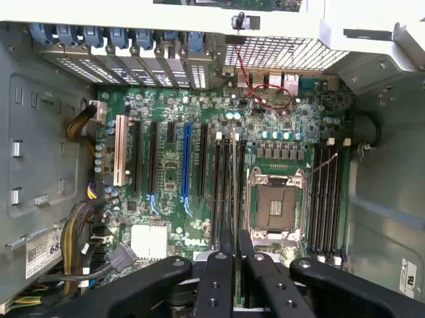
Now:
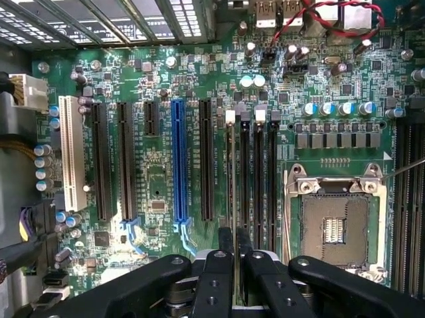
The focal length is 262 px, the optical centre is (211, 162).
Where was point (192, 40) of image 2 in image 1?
[199, 88]
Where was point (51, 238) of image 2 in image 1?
[101, 202]
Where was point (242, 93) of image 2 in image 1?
[226, 122]
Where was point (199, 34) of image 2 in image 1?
[204, 85]
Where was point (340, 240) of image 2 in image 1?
[279, 214]
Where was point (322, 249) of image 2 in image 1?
[268, 219]
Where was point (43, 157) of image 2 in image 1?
[100, 151]
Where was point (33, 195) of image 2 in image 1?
[90, 175]
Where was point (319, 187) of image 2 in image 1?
[268, 181]
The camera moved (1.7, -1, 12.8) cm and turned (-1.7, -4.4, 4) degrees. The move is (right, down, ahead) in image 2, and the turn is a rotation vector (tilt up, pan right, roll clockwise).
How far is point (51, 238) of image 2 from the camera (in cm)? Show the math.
Match in image 1: (101, 202)
Lens distortion: small
With the camera's turn undone = (101, 202) rotated by (1.7, 4.4, -4) degrees = (127, 200)
Shift in x = 127 - 51 = 76 px
Pixels from centre = 127 - 211 = -84 px
Depth = (focal length * move right - pixels from centre * move ahead) / shift = (262 * 1.7 - (-84) * 12.8) / 76 = (445.4 - (-1075.2)) / 76 = 1520.6 / 76 = 20.0 cm
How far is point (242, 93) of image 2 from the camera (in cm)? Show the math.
Match in image 1: (226, 122)
Lens distortion: small
With the camera's turn undone = (226, 122) rotated by (1.7, 4.4, -4) degrees = (243, 112)
Shift in y = 112 - 93 = 19 px
Pixels from centre = 112 - 162 = -50 px
Depth = (focal length * move down - pixels from centre * move ahead) / shift = (262 * (-1) - (-50) * 12.8) / 19 = (-262 - (-640)) / 19 = 378 / 19 = 19.9 cm
